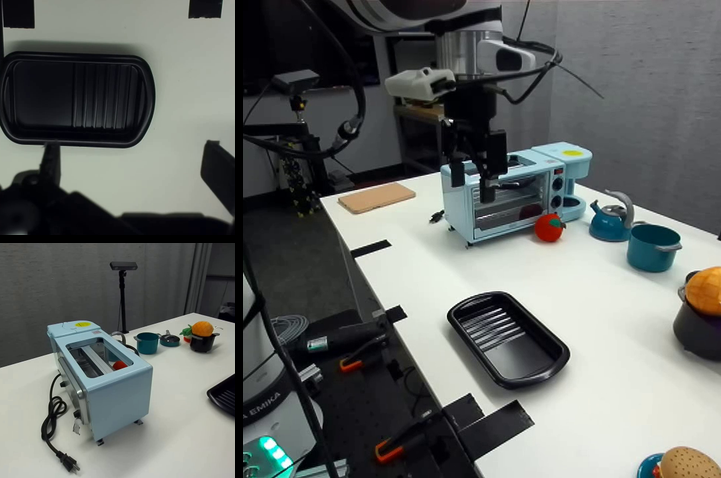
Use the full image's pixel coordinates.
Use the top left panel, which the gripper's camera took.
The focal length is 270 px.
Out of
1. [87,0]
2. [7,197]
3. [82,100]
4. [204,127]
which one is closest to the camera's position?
[7,197]

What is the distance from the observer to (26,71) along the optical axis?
42.9 cm

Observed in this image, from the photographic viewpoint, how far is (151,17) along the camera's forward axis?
43.7 centimetres

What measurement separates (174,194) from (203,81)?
21.3 cm

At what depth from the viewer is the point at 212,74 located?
472 millimetres

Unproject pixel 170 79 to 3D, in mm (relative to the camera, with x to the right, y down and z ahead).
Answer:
(86, -64, 466)

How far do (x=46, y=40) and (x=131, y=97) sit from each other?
0.170 metres

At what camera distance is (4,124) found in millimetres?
425

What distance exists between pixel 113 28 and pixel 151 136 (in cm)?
19.6

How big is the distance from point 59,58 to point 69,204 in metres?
0.362

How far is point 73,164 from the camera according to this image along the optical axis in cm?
48.5

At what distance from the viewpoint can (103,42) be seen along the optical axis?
43.7 cm

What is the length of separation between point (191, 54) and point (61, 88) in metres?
0.218

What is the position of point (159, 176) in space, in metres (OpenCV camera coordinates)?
(0.076, 0.108, 0.511)

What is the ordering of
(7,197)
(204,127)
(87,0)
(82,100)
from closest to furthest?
(7,197), (87,0), (82,100), (204,127)

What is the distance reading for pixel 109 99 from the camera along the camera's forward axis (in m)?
0.460

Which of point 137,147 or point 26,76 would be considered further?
point 137,147

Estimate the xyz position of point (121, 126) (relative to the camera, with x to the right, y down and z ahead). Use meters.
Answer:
(0.006, 0.015, 0.475)

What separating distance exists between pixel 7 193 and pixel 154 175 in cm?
42.3

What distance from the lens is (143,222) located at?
0.096 meters

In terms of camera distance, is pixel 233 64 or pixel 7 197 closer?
pixel 7 197

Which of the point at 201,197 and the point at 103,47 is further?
the point at 201,197

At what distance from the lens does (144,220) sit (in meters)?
0.097
